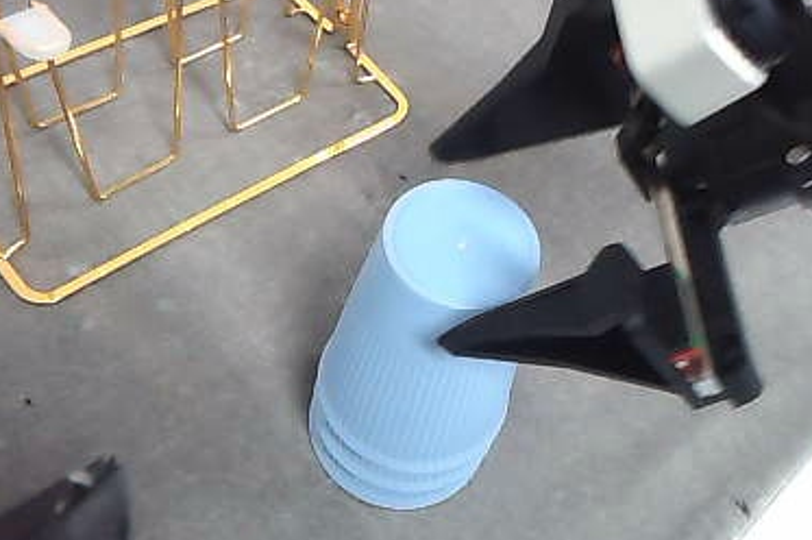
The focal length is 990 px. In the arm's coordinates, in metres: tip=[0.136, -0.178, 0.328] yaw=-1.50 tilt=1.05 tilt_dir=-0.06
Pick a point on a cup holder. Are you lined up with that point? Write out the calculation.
Cup holder: at (31, 35)
Where the gripper would land, going straight down: below the picture
Offset right in the picture ≈ -0.138 m
Offset up in the picture ≈ 0.228 m
Picture right, in the arm's axes = (cos(yaw), sin(yaw)) = (cos(-1.50), sin(-1.50)) = (0.071, -0.997)
Picture up, in the arm's axes = (-sin(yaw), cos(yaw)) = (0.997, 0.071)
Move = offset right * picture right + offset up * picture up = -0.138 * (0.071, -0.997) + 0.228 * (0.997, 0.071) = (0.218, 0.154) m
New position = tip + move = (0.136, -0.178) + (0.218, 0.154) = (0.354, -0.024) m
Length of the move = sqrt(0.218^2 + 0.154^2) = 0.267 m
Lined up (within 0.02 m)? 0.267 >= 0.02, so no
